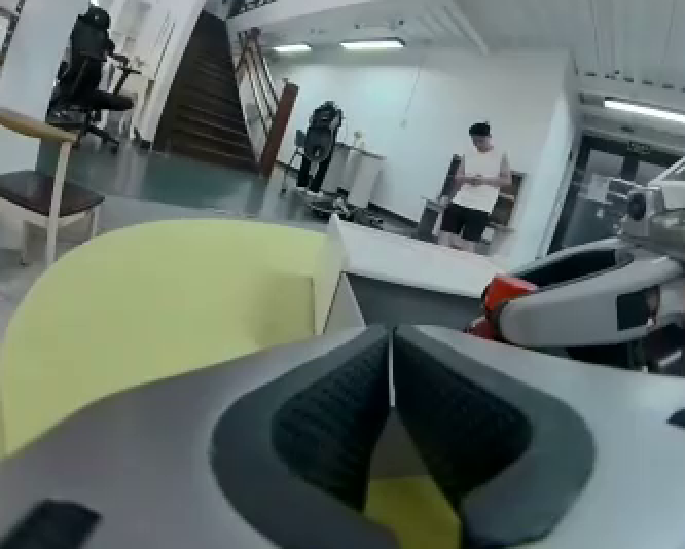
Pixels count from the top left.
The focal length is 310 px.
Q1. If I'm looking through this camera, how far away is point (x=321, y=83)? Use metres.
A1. 4.46 m

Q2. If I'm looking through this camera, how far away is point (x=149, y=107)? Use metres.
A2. 2.73 m

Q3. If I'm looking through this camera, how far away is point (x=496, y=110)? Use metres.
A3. 2.81 m

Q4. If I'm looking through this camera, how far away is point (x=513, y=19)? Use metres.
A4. 2.11 m

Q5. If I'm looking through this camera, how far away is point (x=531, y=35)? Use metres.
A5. 2.25 m

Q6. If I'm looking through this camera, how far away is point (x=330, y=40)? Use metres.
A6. 3.91 m

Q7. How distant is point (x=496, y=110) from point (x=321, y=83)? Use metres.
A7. 3.01 m

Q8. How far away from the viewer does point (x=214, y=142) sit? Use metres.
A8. 3.48 m

